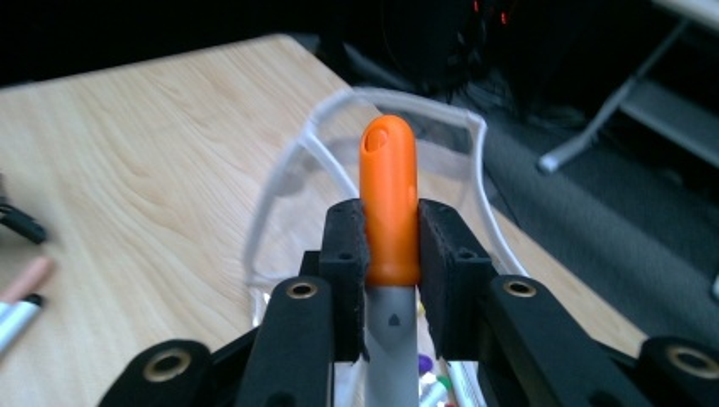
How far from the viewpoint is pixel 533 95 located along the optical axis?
1.723 metres

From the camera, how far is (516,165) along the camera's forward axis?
1.594 meters

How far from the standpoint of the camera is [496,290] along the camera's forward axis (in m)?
0.069

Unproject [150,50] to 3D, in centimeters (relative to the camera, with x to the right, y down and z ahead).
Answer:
(-67.9, -50.6, 119.3)

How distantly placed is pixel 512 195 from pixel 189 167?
131.7 centimetres

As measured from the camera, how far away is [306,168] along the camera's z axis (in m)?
0.245

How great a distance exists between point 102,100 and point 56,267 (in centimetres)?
25.2

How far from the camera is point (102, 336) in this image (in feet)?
1.017

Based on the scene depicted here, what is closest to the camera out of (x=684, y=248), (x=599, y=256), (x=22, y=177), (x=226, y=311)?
(x=226, y=311)

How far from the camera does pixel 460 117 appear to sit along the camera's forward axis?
0.856 feet

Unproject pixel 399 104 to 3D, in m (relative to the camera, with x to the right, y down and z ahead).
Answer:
(0.031, -0.076, 0.279)

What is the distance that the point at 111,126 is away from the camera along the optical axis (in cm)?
46.0

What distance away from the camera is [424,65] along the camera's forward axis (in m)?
1.649

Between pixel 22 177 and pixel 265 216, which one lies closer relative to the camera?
pixel 265 216

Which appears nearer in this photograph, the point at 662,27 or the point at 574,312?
the point at 574,312

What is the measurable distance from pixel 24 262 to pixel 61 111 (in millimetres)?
222

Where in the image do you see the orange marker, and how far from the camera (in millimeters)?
(387,199), 111 millimeters

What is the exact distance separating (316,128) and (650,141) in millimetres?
2104
